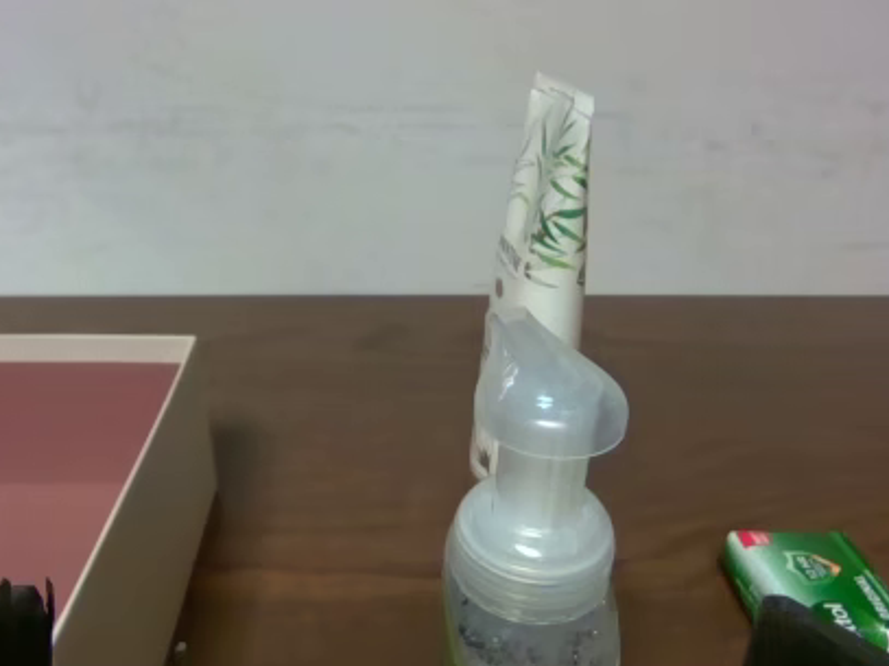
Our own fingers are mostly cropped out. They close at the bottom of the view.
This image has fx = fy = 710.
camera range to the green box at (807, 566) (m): 0.300
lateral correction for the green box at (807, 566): right
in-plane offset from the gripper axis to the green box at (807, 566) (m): right 0.175 / down 0.122
